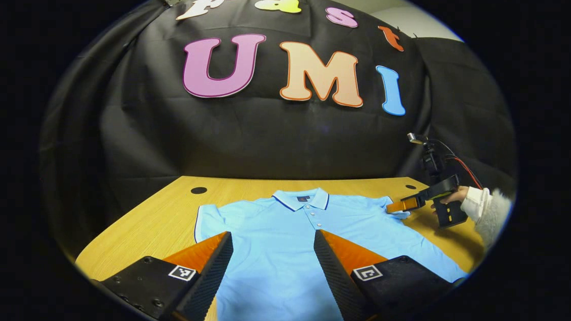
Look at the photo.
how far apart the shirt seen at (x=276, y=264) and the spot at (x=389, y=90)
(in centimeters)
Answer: Somewhere around 78.7 cm.
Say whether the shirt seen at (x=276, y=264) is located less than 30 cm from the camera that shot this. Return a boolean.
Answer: True
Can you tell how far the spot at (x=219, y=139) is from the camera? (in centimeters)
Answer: It's about 52.5 cm away.
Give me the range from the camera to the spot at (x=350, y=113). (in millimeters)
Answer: Its depth is about 554 mm.
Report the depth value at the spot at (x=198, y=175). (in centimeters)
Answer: Its depth is about 54.9 cm.
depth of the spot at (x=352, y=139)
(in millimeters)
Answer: About 581 mm.
